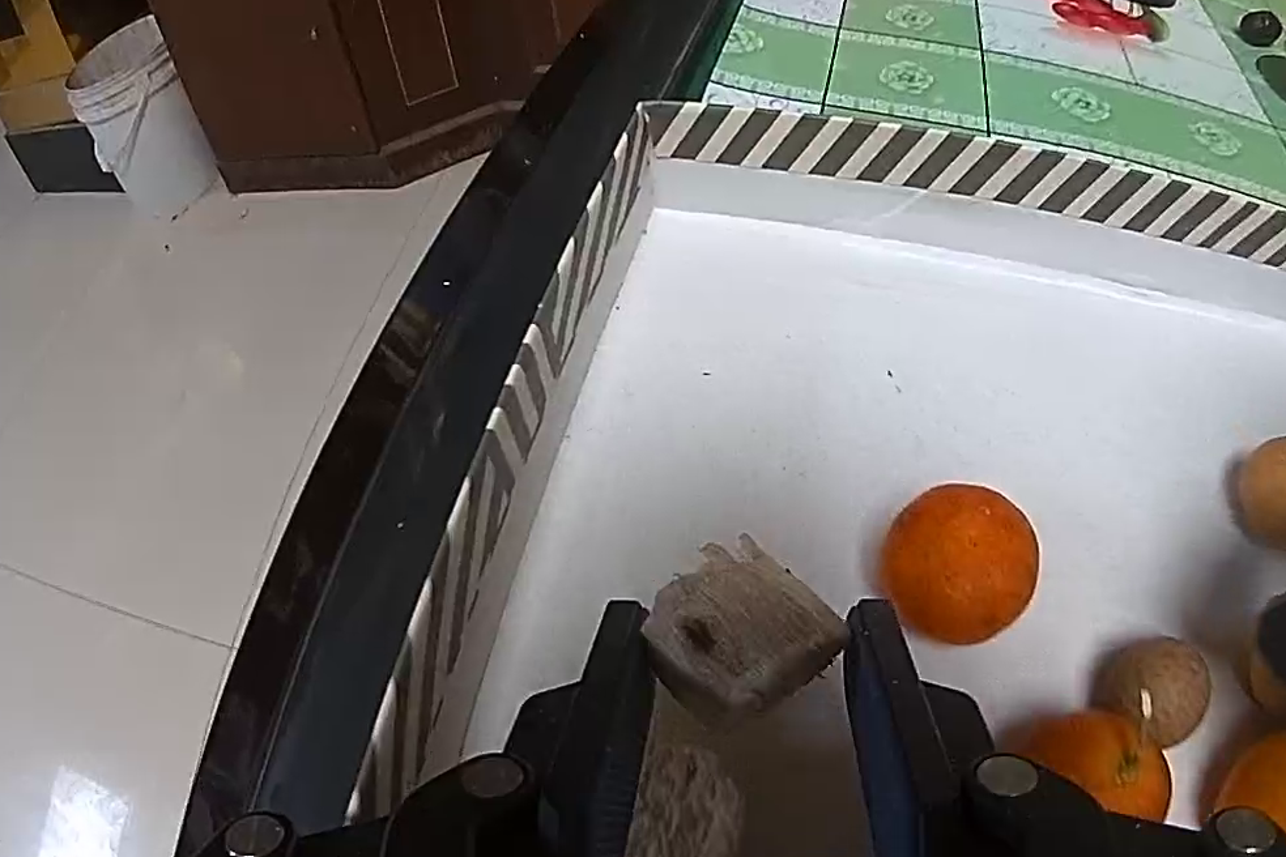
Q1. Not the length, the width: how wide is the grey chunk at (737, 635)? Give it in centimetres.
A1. 2.3 centimetres

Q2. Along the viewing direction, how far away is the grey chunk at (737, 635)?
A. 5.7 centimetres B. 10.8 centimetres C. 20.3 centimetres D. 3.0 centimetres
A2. B

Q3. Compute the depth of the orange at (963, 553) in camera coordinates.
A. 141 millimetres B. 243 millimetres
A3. A

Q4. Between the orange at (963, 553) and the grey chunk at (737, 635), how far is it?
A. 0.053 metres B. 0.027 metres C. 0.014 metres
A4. A

